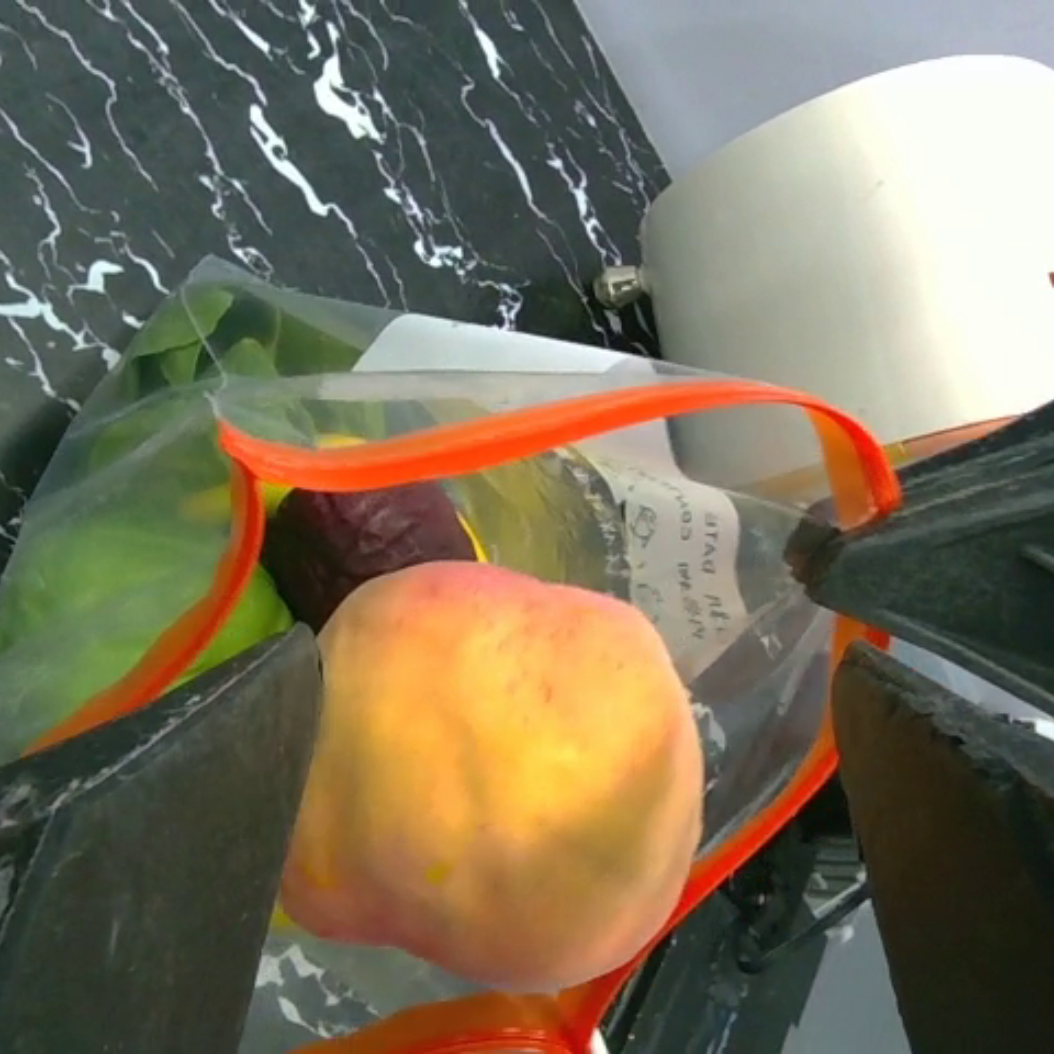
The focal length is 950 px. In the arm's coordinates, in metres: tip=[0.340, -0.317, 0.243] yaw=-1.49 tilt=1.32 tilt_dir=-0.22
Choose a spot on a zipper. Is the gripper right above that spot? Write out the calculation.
Zipper: pixel (547, 429)
Spot straight below the gripper: (569, 655)
Error right in the image ≈ -0.011 m
Error up in the image ≈ 0.034 m
Image right, in the arm's axes = (cos(yaw), sin(yaw)) = (cos(-1.49), sin(-1.49)) = (0.081, -0.997)
Image up, in the arm's axes = (-sin(yaw), cos(yaw)) = (0.997, 0.081)
Move = error right × image right + error up × image up = -0.011 × (0.081, -0.997) + 0.034 × (0.997, 0.081) = (0.033, 0.014) m
New position = tip + move = (0.340, -0.317) + (0.033, 0.014) = (0.373, -0.303) m
Length of the move = √(0.033² + 0.014²) = 0.036 m
Lined up (within 0.02 m)? 0.036 ≥ 0.02, so no
